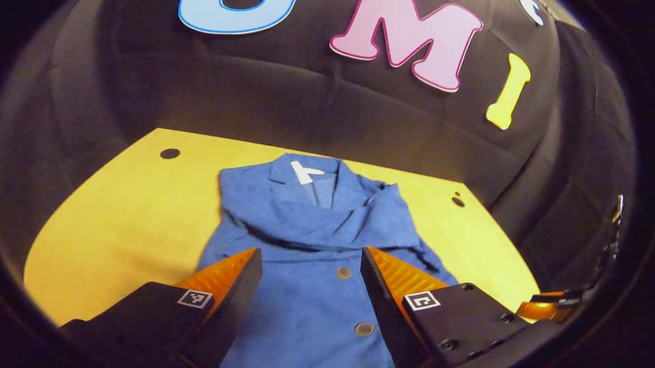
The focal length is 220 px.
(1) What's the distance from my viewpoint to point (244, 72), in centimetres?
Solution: Maybe 36.5 cm.
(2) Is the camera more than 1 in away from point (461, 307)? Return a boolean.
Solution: true
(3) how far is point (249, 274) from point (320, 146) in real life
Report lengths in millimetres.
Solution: They're about 455 mm apart.
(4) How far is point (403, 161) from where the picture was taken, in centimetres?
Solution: Point (403, 161) sits about 55.9 cm away.
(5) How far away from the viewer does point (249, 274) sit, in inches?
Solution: It's about 4.3 in away.
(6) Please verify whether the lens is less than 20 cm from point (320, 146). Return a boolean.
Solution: false
